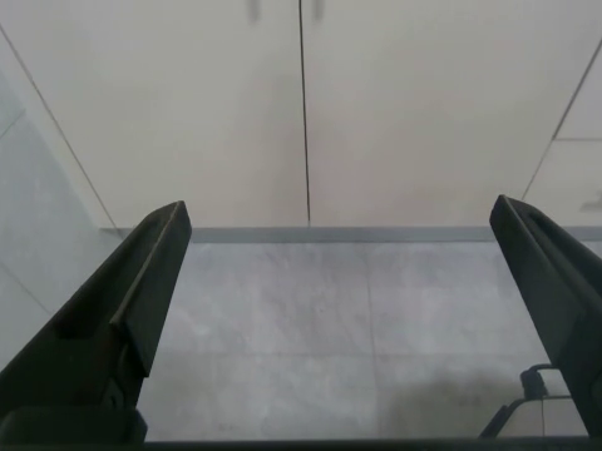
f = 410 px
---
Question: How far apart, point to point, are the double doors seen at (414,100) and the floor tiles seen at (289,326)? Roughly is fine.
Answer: 51 cm.

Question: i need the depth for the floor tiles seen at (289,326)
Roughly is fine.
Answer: 86 cm.

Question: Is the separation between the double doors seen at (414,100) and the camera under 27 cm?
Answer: No.

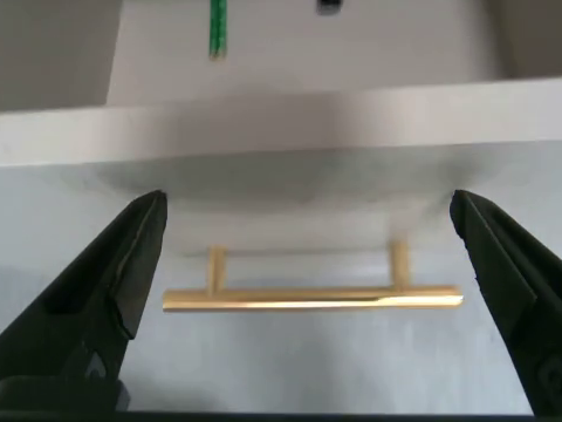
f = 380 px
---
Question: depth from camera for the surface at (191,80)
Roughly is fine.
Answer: 32 cm.

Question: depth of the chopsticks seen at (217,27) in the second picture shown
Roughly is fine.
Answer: 33 cm.

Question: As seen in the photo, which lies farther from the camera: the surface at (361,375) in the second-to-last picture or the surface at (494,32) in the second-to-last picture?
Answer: The surface at (361,375) in the second-to-last picture.

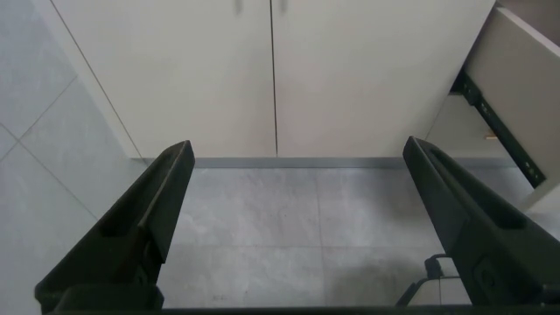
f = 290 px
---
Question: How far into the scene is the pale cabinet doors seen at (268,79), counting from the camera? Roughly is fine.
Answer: 65 cm.

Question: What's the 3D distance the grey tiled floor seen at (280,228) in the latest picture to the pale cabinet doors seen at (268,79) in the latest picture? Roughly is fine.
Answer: 44 cm.

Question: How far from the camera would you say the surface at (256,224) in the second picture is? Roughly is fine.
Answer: 16 cm.

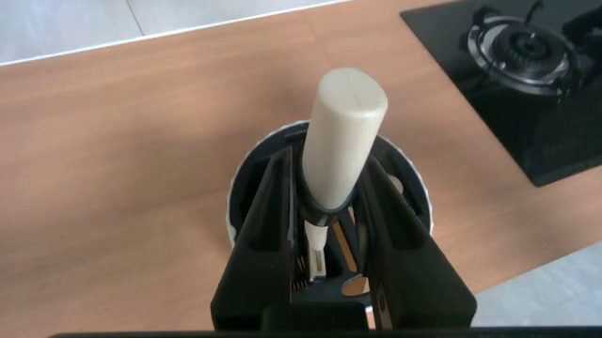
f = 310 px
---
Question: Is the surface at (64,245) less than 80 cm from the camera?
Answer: Yes.

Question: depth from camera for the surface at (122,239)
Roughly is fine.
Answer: 37 cm.

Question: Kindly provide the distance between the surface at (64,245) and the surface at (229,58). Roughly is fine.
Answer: 36 cm.

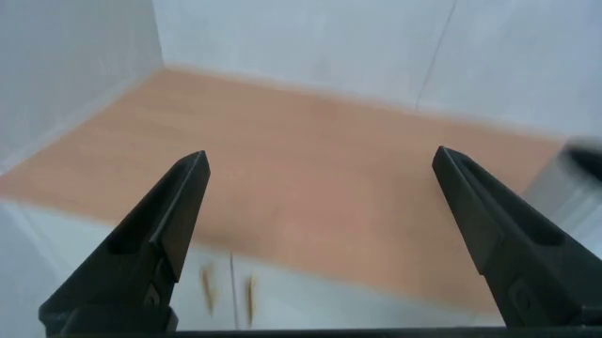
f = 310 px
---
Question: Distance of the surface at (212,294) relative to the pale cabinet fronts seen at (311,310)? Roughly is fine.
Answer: 20 cm.

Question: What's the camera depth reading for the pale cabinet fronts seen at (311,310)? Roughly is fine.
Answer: 56 cm.

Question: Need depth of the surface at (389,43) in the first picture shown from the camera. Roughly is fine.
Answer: 56 cm.

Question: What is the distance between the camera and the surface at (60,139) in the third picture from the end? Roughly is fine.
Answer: 60 cm.

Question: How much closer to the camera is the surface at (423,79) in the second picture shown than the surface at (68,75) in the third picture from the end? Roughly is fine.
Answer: 31 cm.

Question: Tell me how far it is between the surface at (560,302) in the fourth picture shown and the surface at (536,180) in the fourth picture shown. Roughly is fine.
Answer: 104 cm.

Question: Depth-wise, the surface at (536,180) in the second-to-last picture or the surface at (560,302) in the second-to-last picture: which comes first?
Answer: The surface at (536,180) in the second-to-last picture.

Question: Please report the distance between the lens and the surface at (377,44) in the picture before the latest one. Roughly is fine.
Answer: 56 cm.

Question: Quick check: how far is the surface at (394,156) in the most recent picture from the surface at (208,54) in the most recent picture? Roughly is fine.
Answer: 61 cm.

